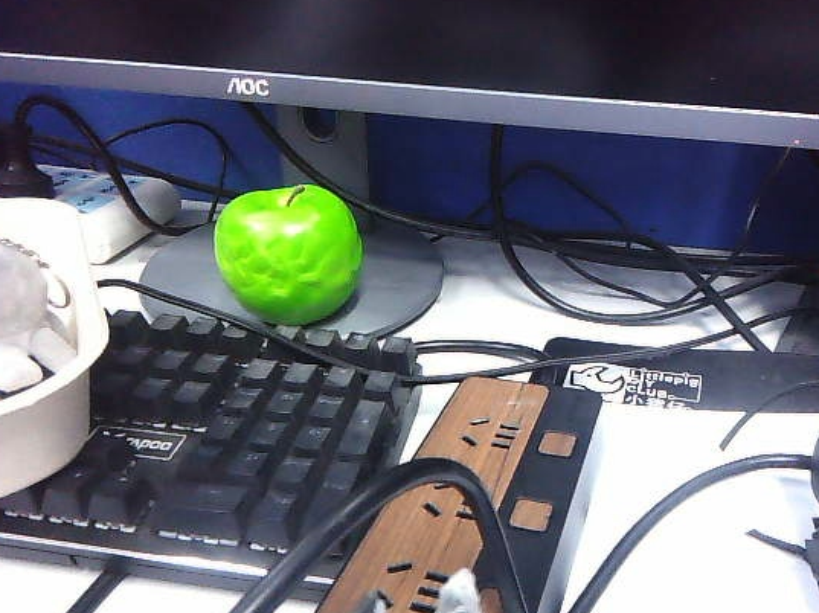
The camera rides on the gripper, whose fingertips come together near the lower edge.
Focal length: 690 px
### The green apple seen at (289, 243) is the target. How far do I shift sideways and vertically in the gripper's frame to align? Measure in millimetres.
Move the gripper 95 millimeters left and 71 millimeters down.

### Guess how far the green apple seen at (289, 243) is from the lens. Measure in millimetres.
365 millimeters, roughly.

